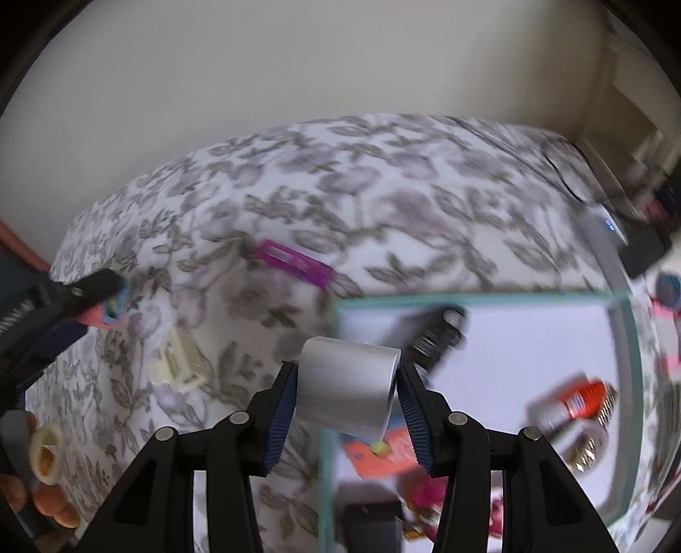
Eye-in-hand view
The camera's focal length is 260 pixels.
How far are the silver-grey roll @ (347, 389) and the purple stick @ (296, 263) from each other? Straight line: 14.3 centimetres.
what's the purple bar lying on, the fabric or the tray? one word Fabric
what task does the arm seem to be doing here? moving a pale cylinder to or from a tray
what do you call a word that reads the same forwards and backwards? a palindrome
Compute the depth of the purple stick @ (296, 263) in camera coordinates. 22.4 centimetres from the camera.
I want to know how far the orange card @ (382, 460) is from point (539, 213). Somewhere around 28.8 centimetres.
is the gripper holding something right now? Yes, it's holding a pale cylinder between its two fingers.
